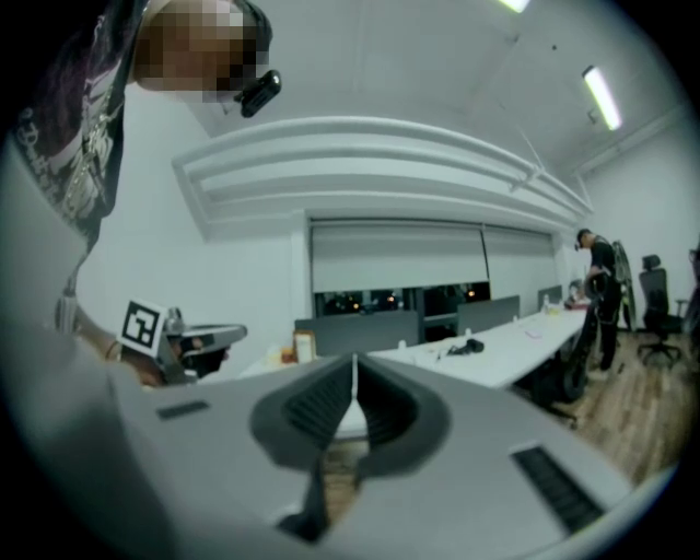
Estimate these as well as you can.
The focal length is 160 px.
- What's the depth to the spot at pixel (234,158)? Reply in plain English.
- The camera is separated from the spot at pixel (234,158) by 0.822 m.
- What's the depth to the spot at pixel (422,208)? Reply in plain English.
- The camera is separated from the spot at pixel (422,208) by 1.241 m.
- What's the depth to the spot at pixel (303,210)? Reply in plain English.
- The camera is separated from the spot at pixel (303,210) by 1.167 m.
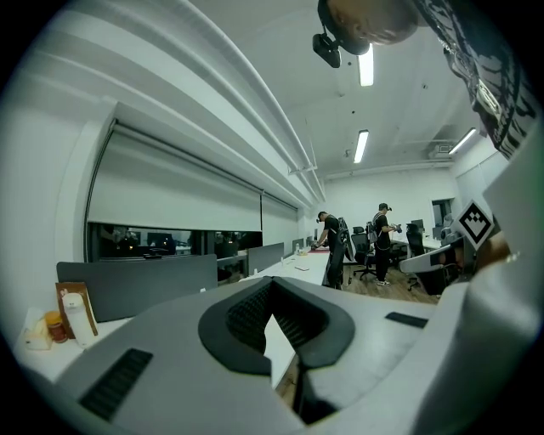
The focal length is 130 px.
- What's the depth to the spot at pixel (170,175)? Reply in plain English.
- The camera is separated from the spot at pixel (170,175) by 0.783 m.
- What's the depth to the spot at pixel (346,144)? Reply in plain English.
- The camera is separated from the spot at pixel (346,144) by 2.855 m.
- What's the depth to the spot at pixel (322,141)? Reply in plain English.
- The camera is separated from the spot at pixel (322,141) by 2.792 m.
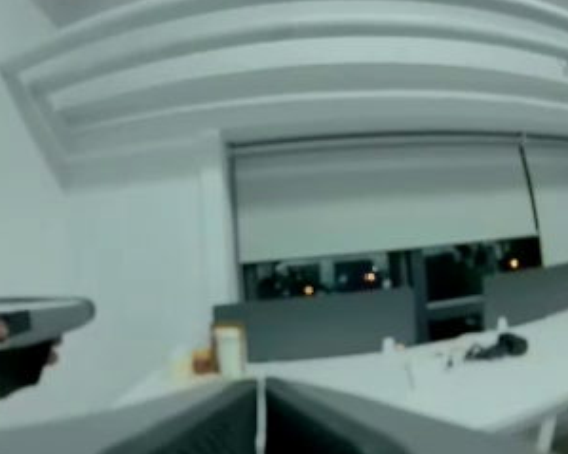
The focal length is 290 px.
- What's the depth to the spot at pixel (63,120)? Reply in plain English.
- The camera is separated from the spot at pixel (63,120) by 1.257 m.
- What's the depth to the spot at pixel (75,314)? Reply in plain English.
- The camera is separated from the spot at pixel (75,314) by 0.201 m.
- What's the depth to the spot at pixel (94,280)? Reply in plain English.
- The camera is separated from the spot at pixel (94,280) by 1.183 m.
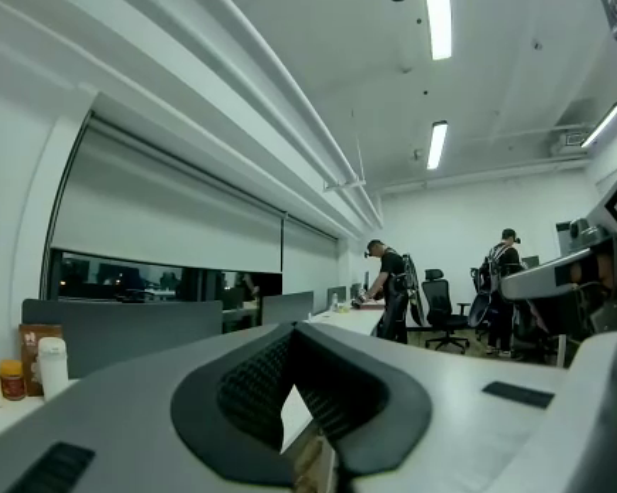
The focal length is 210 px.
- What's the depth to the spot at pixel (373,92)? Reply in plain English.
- The camera is separated from the spot at pixel (373,92) by 2.245 m.
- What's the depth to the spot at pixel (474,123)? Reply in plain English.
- The camera is separated from the spot at pixel (474,123) by 2.662 m.
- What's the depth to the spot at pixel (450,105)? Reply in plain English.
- The camera is separated from the spot at pixel (450,105) by 2.357 m.
